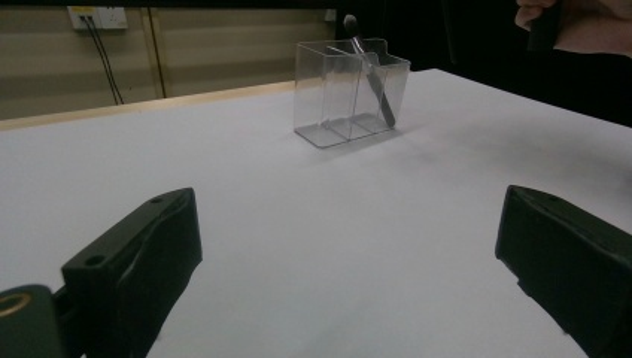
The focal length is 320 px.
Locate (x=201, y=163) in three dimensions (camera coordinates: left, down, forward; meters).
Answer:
(0.112, -0.016, 0.316)

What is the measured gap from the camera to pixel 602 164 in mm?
381

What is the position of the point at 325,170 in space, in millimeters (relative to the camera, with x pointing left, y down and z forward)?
(-9, -9, 323)

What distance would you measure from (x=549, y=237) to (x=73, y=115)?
525mm

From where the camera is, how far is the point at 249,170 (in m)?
0.312

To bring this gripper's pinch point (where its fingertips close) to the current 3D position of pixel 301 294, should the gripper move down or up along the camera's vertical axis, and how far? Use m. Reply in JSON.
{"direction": "down", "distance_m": 0.064}

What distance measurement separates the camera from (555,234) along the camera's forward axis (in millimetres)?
71

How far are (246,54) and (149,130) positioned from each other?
1346 millimetres

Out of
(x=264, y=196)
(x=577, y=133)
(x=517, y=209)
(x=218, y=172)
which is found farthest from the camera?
(x=577, y=133)

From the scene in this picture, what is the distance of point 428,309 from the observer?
0.198 meters

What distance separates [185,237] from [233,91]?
1.667 ft

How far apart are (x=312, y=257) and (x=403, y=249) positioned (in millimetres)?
68

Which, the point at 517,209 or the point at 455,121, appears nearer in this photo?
the point at 517,209

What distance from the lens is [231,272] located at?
0.686 feet

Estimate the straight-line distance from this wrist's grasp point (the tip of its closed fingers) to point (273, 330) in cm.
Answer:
10.6

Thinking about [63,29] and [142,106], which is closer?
[142,106]

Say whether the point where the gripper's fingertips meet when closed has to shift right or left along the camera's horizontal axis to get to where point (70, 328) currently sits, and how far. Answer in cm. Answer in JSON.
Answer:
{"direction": "left", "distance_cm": 5.2}

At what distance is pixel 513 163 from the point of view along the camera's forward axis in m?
0.369

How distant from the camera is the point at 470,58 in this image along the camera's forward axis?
102.7 cm

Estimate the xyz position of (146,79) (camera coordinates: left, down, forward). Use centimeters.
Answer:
(72.0, -42.2, 136.4)

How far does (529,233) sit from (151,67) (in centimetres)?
155.7

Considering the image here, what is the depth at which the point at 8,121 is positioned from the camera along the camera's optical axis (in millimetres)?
398

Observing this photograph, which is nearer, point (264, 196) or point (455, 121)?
point (264, 196)

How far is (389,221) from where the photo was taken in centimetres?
26.5

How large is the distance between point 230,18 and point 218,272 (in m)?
1.508

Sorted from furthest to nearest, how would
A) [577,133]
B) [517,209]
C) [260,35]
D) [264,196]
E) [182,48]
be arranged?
[260,35] > [182,48] > [577,133] > [264,196] > [517,209]

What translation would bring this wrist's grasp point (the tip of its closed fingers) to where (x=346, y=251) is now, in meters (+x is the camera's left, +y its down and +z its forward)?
(-0.012, 0.044, 0.120)
